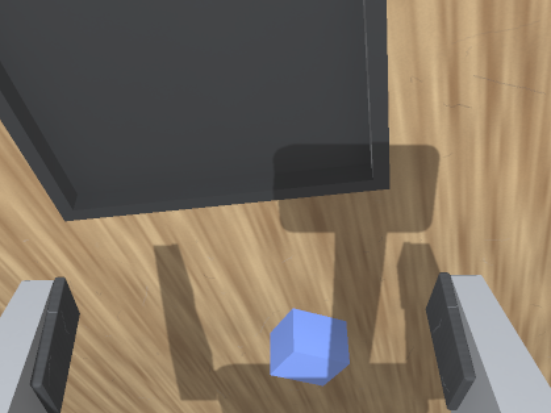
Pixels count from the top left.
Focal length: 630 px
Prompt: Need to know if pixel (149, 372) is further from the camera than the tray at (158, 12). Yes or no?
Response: Yes

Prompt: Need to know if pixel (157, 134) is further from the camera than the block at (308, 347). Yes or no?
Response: No

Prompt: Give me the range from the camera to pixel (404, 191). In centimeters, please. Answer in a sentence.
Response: Measured from the camera, pixel (404, 191) is 22.0 cm away.

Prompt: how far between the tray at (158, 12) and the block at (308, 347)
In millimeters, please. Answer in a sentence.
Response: A straight line from the tray at (158, 12) to the block at (308, 347) would be 160 mm long.

